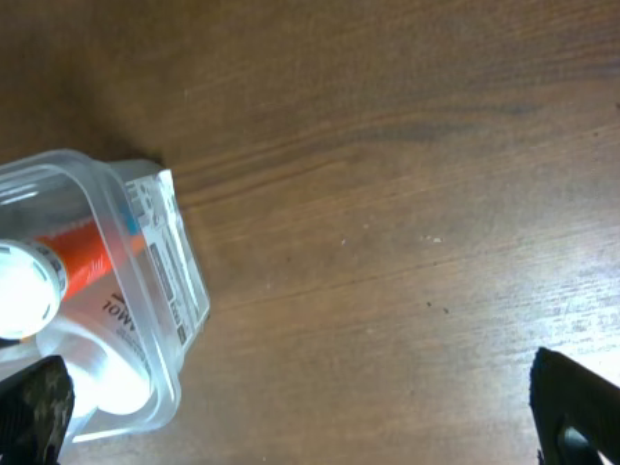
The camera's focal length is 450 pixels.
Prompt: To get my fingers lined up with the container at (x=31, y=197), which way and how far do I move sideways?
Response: 169 mm left.

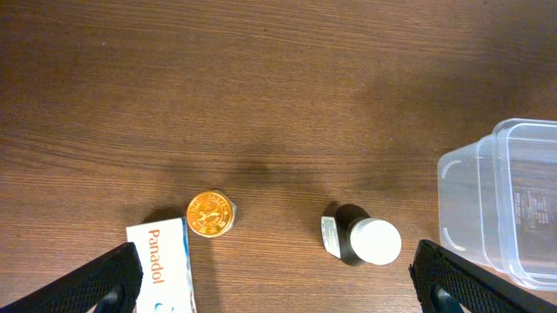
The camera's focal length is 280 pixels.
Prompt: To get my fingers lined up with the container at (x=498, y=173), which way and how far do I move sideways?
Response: 175 mm right.

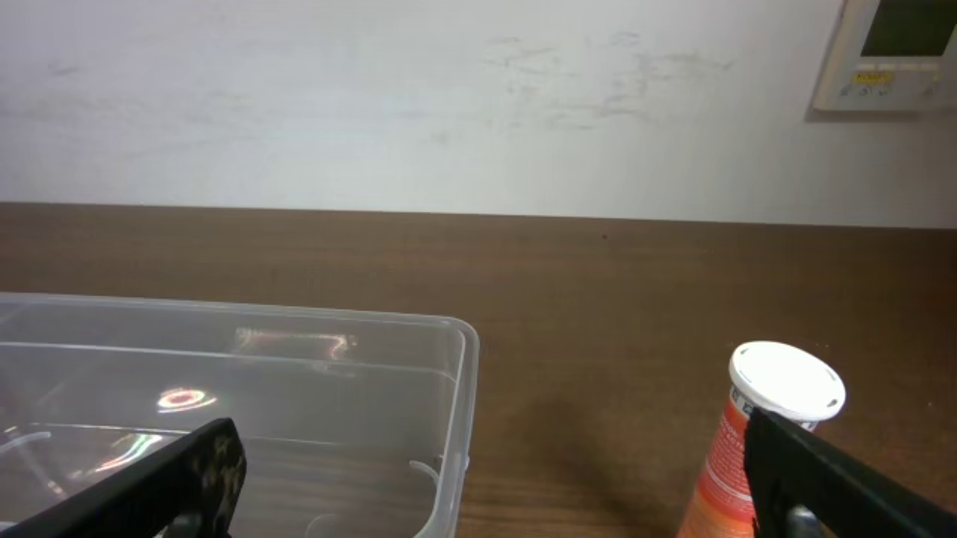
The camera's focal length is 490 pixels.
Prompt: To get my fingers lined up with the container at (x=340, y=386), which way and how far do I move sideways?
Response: 77 mm left.

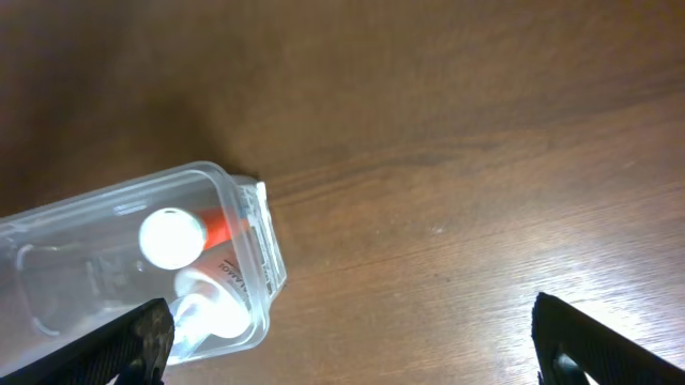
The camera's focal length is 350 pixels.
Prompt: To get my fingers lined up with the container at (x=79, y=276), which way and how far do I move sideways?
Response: 275 mm left.

